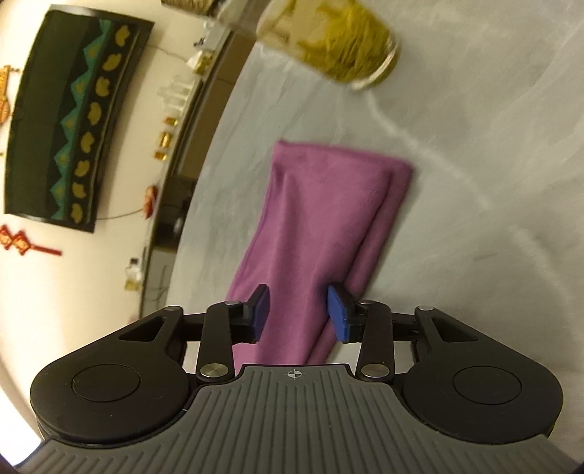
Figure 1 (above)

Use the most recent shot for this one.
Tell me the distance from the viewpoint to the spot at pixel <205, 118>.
around 127.4cm

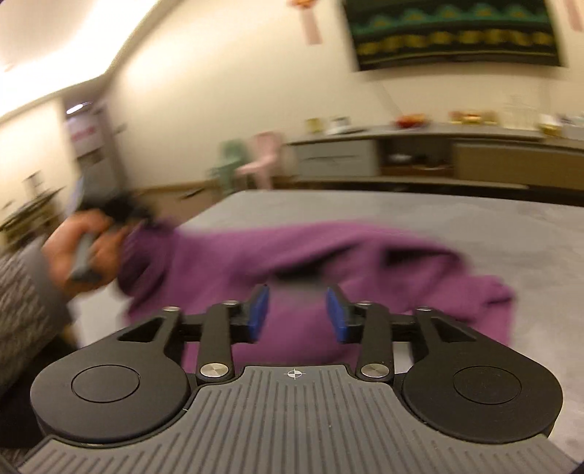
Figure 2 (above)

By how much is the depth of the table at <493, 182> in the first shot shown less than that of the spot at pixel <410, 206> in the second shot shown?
35.3cm

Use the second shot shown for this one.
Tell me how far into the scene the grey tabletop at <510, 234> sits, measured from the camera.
around 29.0cm

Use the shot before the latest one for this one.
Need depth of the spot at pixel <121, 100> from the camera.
around 123.6cm

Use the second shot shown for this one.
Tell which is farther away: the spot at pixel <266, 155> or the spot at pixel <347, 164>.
the spot at pixel <266, 155>

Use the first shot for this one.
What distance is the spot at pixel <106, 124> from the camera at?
around 124.4cm

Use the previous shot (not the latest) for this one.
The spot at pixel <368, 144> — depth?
around 13.8cm

